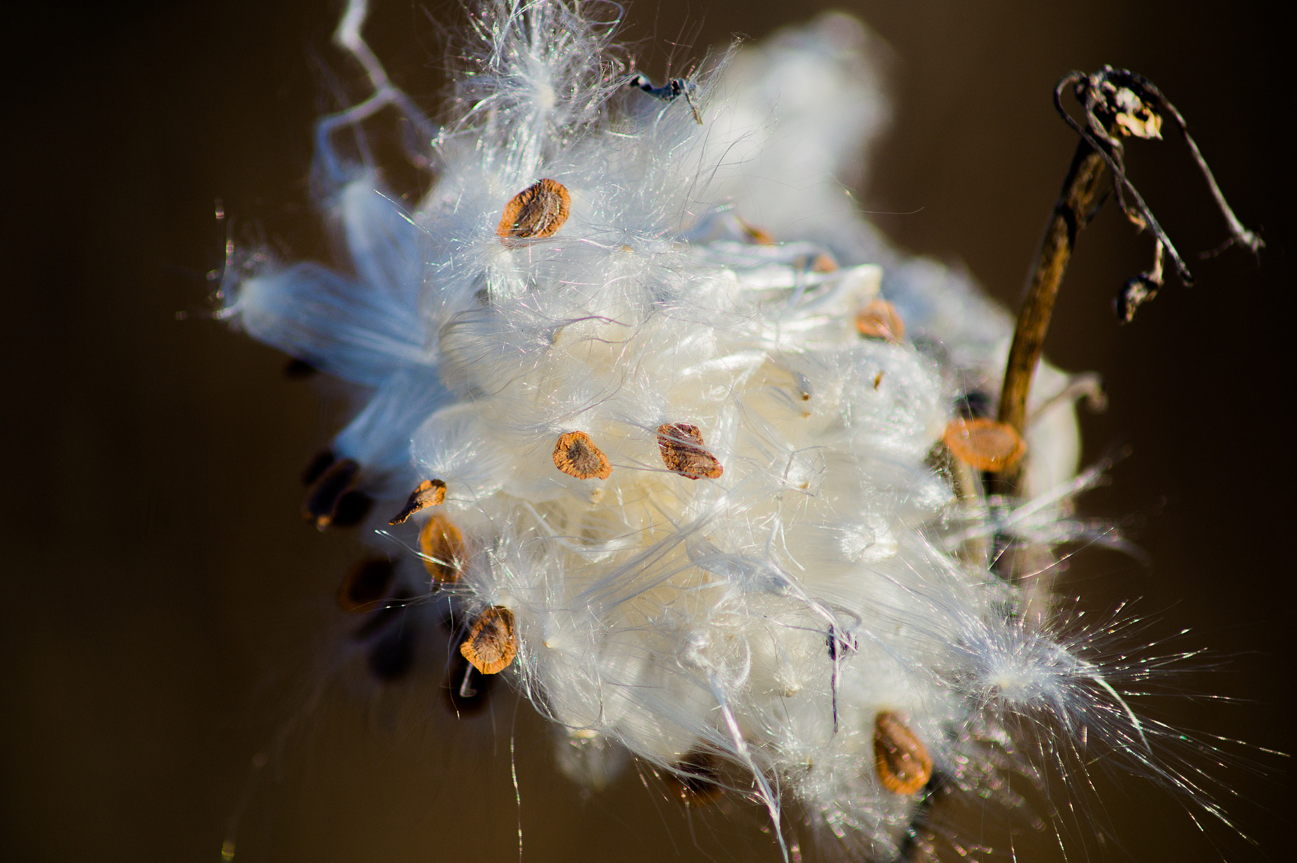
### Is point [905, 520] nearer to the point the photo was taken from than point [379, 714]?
yes

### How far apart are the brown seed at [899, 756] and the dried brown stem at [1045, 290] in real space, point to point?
~4.0 centimetres

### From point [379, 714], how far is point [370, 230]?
~5.0 centimetres

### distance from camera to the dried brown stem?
~7.0 centimetres

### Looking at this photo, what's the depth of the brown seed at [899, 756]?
~6.9 centimetres

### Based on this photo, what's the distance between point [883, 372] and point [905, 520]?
~1.2 centimetres

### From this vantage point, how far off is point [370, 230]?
~8.5 centimetres

